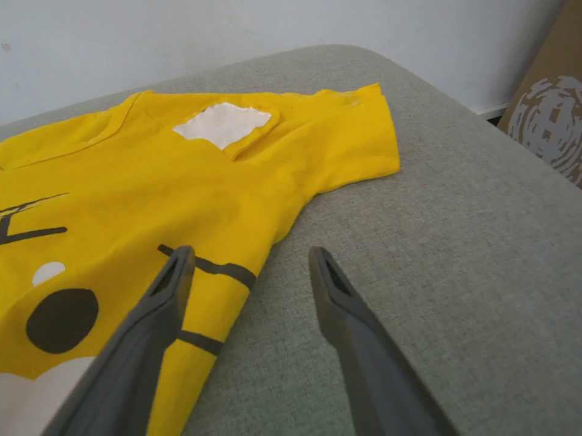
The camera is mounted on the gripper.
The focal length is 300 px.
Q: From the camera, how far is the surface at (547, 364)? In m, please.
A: 0.137 m.
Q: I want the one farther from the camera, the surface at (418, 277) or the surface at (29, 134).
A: Farther: the surface at (29, 134)
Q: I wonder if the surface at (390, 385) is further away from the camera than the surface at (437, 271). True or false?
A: False.
